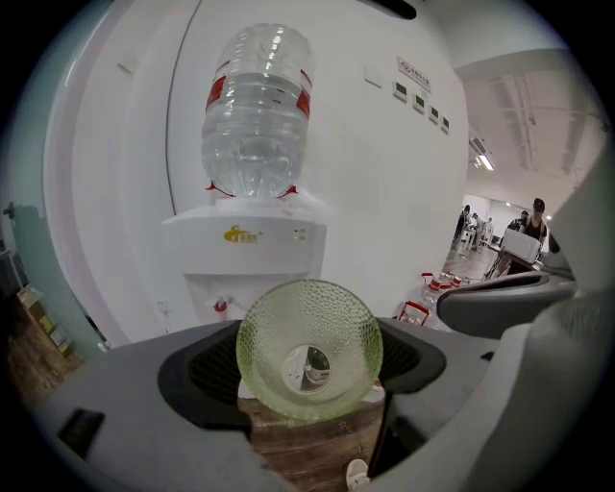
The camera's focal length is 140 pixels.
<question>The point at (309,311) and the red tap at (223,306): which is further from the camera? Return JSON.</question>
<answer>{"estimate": "red tap at (223,306)"}</answer>
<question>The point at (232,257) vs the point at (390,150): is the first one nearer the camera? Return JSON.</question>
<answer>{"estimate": true}</answer>
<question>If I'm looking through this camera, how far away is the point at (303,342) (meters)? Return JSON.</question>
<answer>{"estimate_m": 0.097}</answer>
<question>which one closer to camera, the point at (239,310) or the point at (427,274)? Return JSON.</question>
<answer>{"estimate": "point at (239,310)"}</answer>
